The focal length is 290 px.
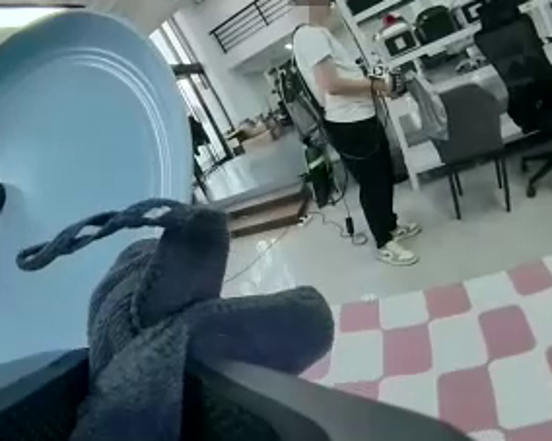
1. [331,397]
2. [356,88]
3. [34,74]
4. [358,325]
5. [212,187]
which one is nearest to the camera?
[331,397]

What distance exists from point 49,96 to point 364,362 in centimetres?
48.1

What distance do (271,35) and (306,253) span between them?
206.69 inches

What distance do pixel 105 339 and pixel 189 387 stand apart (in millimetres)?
33

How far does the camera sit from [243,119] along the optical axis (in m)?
6.687

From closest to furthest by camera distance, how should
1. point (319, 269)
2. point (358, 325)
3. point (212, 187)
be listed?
point (358, 325), point (319, 269), point (212, 187)

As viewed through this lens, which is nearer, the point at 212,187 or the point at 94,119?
the point at 94,119

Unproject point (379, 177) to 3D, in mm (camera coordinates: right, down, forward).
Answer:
(608, -237, 1834)

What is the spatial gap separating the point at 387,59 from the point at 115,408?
9.304 ft

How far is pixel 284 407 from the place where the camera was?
7.3cm

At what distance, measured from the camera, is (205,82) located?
239.18 inches

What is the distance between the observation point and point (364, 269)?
77.91 inches

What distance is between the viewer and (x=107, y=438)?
69 millimetres

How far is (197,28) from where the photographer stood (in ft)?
18.719

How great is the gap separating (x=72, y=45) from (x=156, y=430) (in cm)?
20.9

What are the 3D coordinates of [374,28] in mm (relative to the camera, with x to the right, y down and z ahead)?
(911, -1491, 2315)

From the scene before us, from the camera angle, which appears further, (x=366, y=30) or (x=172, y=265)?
(x=366, y=30)

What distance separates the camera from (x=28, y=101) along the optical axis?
0.474 feet

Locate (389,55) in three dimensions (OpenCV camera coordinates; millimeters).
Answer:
(998, -1263, 2356)

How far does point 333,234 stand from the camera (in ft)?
8.307

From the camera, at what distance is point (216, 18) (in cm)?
561.7

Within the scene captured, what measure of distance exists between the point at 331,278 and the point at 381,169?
0.724 metres

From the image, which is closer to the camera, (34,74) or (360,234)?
(34,74)
